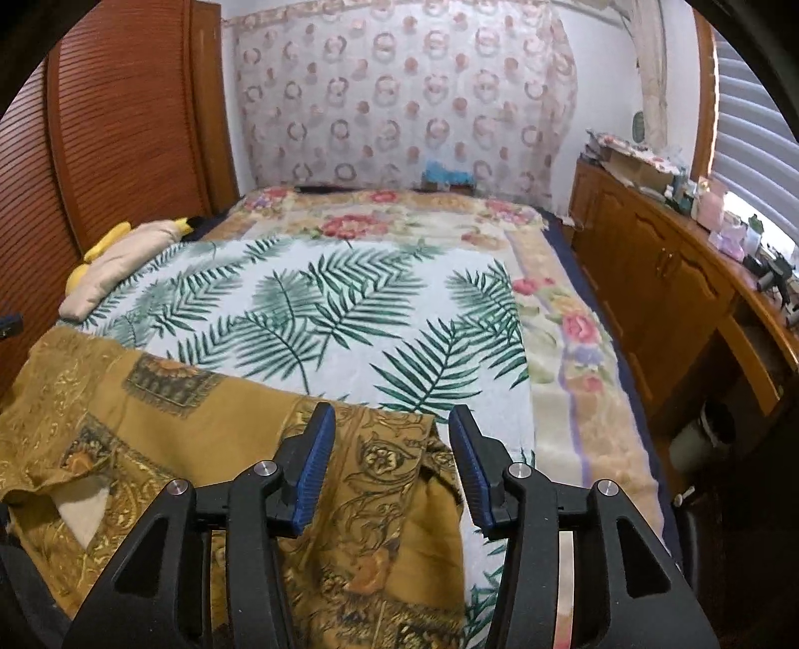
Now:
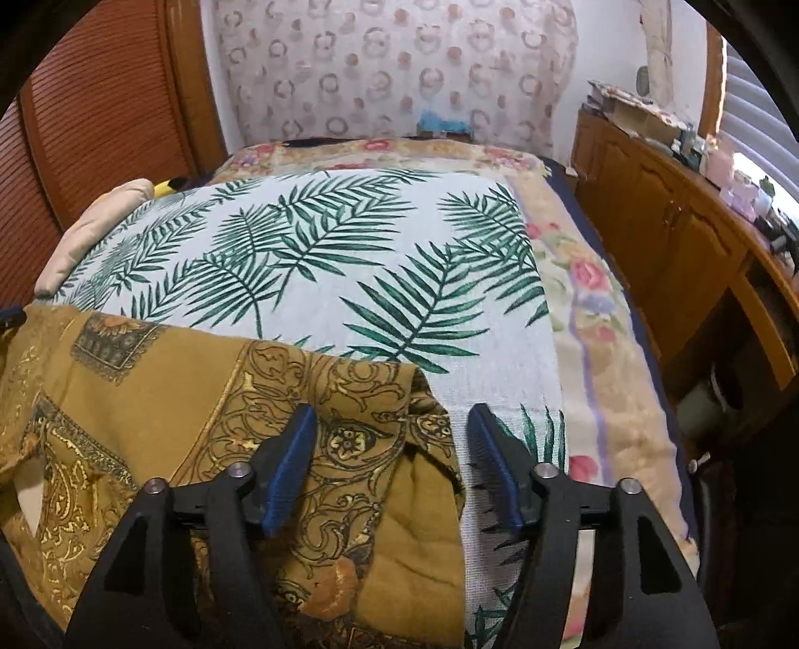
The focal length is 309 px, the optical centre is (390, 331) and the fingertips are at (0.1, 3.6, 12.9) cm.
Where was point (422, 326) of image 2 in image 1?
[432, 389]
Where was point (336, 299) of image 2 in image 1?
[366, 365]
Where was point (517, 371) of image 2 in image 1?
[502, 423]
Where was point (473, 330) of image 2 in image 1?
[470, 392]
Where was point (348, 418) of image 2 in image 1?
[383, 440]
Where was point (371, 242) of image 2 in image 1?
[391, 317]
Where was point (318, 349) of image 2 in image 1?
[356, 403]
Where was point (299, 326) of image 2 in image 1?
[339, 385]
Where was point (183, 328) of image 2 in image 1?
[238, 378]
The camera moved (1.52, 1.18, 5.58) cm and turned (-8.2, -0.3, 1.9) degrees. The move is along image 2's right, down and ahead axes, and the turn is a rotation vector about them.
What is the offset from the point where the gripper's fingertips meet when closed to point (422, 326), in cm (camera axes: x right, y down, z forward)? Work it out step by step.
In image 1: (432, 389)
Lens distortion: too large to triangulate
Depth ≈ 16.0 cm
Right of the camera = (x − centre x) × depth ÷ focal length = (422 − 390) × 16.0 ÷ 309 = 1.7 cm
Down from the camera = (y − centre y) × depth ÷ focal length = (326 − 331) × 16.0 ÷ 309 = -0.3 cm
From the fingertips = (right, down, depth) − fingertips = (1.7, -0.3, 16.0) − (0.1, 3.6, 12.9) = (1.6, -3.9, 3.1) cm
Between the fingers? no
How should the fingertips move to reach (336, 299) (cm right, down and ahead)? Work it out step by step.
In image 1: (366, 365)
Lens distortion: small
With the camera's turn undone = (366, 365) rotated by (8.2, 0.3, -1.9) degrees = (368, 321)
Parallax in x = 368 − 336 = 32 px
Pixels from centre = 368 − 390 = -22 px
Depth = (focal length × move right − pixels from centre × move ahead) ÷ parallax = (309 × 1.52 − (-22) × 5.58) ÷ 32 = (469.68 − (-122.76)) ÷ 32 = 592.44 ÷ 32 = 18.5 cm
Right of the camera = (x − centre x) × depth ÷ focal length = (336 − 390) × 18.5 ÷ 309 = -3.2 cm
Down from the camera = (y − centre y) × depth ÷ focal length = (299 − 331) × 18.5 ÷ 309 = -1.9 cm
From the fingertips = (right, down, depth) − fingertips = (-3.2, -1.9, 18.5) − (0.1, 3.6, 12.9) = (-3.3, -5.5, 5.6) cm
Between the fingers? no
